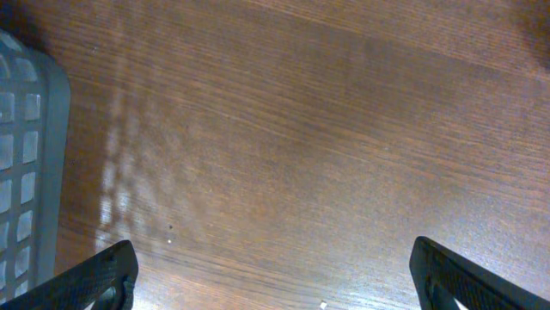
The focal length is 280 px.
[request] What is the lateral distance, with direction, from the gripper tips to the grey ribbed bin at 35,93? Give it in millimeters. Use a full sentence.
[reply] The off-center distance of the grey ribbed bin at 35,93 from the gripper centerline is 196 millimeters to the left.
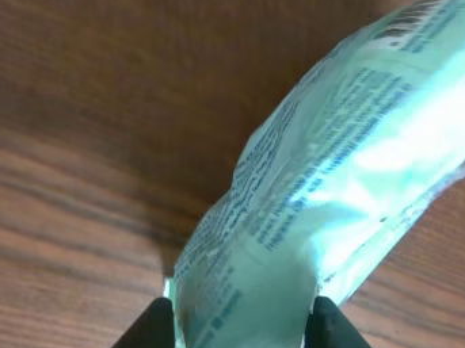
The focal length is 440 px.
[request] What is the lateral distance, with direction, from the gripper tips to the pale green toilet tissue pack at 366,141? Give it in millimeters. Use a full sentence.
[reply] The off-center distance of the pale green toilet tissue pack at 366,141 from the gripper centerline is 26 millimeters to the right.
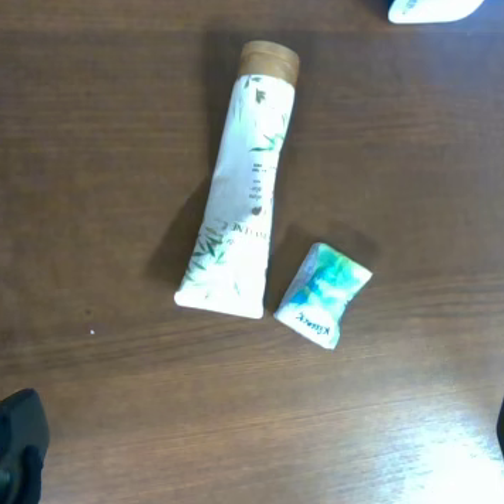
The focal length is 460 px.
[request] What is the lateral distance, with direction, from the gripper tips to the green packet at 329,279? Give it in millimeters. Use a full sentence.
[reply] The off-center distance of the green packet at 329,279 from the gripper centerline is 42 millimeters to the right.
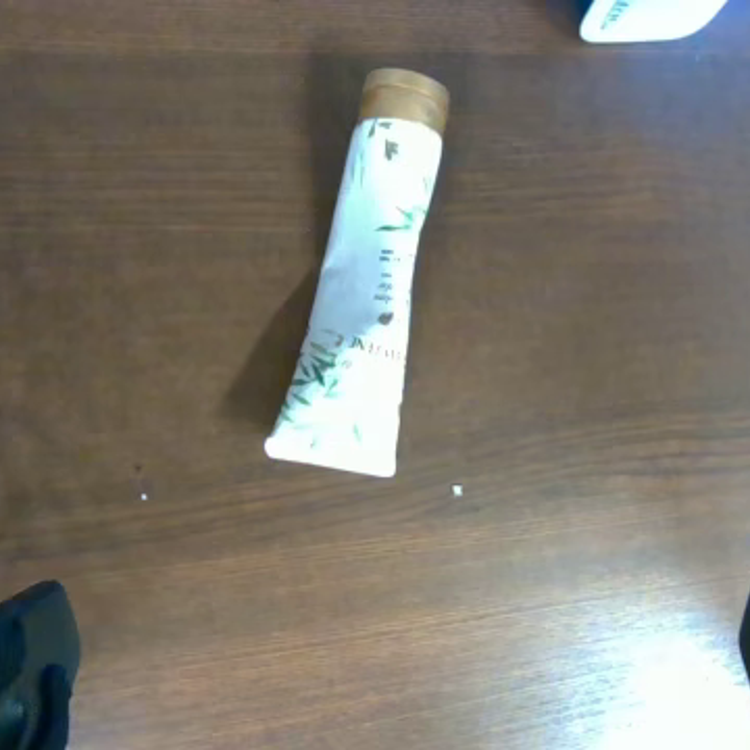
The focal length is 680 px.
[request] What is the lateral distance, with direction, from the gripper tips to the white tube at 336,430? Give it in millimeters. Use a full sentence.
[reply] The off-center distance of the white tube at 336,430 from the gripper centerline is 41 millimeters to the left.
